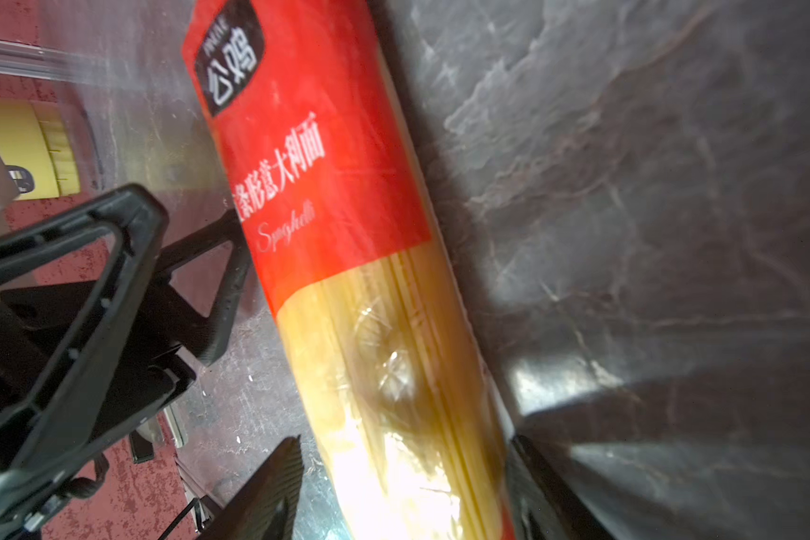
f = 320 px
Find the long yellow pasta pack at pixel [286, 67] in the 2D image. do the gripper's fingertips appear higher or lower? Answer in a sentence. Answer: The gripper's fingertips are lower in the 2D image.
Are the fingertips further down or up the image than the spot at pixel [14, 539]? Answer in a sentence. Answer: In the image, the fingertips appear further up.
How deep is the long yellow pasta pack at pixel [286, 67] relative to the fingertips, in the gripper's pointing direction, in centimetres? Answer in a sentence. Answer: In the pointing direction, the distance still to close between the jaws and the long yellow pasta pack at pixel [286, 67] is 4.1 centimetres.
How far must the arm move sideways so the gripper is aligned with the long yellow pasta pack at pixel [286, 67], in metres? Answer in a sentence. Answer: The sideways correction needed to align the end effector with the long yellow pasta pack at pixel [286, 67] is 0.029 metres left.
